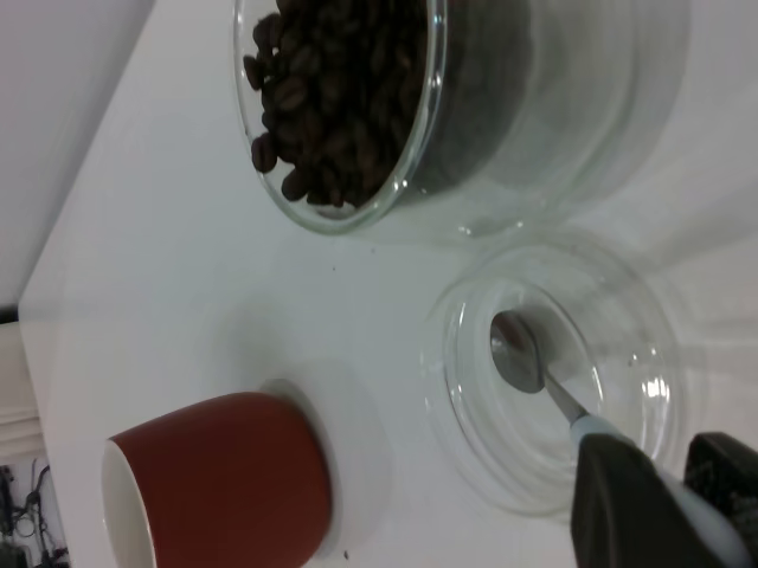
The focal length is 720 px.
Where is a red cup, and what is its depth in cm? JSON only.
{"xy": [219, 482], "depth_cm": 31.1}
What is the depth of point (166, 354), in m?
0.499
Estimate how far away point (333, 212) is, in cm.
18.2
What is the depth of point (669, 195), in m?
0.182
